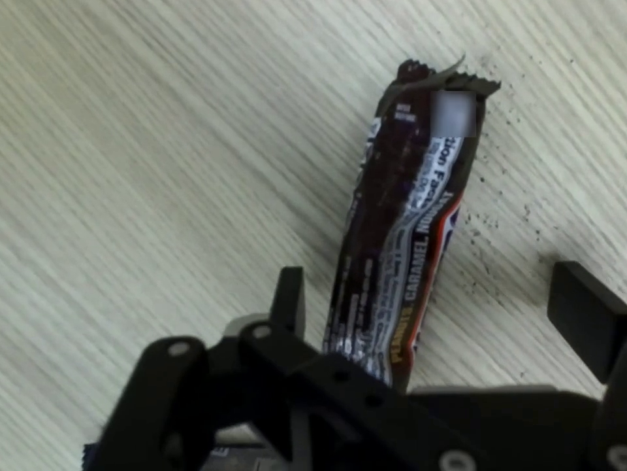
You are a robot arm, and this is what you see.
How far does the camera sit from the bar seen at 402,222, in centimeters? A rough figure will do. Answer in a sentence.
The bar seen at 402,222 is at a depth of 14 cm.

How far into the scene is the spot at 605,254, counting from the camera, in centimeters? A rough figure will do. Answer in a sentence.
The spot at 605,254 lies at roughly 16 cm from the camera.

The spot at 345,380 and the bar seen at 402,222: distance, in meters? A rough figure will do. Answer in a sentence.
distance from the spot at 345,380 to the bar seen at 402,222 is roughly 0.06 m

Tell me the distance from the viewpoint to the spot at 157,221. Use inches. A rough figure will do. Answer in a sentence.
Along the camera's viewing axis, the spot at 157,221 is 7 in out.

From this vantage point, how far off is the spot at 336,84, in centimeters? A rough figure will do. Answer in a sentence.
The spot at 336,84 appears at a camera distance of 16 cm.

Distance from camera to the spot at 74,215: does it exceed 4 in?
yes

